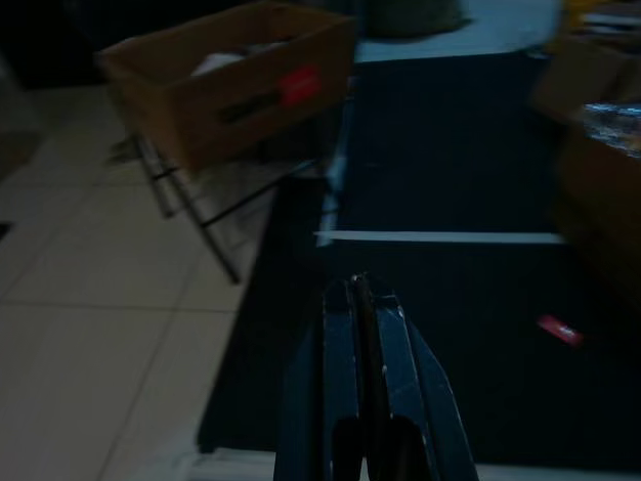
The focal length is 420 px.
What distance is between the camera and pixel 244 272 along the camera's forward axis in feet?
3.76

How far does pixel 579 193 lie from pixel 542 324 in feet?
1.05

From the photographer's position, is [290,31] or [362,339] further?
[290,31]

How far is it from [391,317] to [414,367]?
0.038 ft

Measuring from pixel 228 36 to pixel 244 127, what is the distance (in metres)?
0.32

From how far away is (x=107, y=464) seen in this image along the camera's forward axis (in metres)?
0.86

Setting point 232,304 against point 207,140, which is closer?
point 207,140

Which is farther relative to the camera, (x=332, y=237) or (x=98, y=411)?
(x=332, y=237)

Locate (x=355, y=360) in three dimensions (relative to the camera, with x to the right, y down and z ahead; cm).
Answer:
(0.6, 2.2, 7.5)

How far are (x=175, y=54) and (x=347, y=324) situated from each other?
1059 millimetres

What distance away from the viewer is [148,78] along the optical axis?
3.150 feet

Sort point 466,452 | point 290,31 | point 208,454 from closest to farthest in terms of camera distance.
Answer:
point 466,452 → point 208,454 → point 290,31

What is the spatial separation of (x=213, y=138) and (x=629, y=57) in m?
1.19

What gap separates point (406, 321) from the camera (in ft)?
0.27

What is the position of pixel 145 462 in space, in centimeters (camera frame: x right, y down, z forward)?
(-35.3, 44.9, 85.0)

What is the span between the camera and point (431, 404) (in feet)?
0.22

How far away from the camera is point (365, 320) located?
0.08m

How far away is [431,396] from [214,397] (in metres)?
0.92

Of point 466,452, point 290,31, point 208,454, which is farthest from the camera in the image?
point 290,31

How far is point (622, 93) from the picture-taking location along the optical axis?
1202mm

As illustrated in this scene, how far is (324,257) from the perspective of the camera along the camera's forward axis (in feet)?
3.76

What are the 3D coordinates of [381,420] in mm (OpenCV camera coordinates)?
(10, 29, 67)

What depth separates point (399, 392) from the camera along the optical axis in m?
0.07
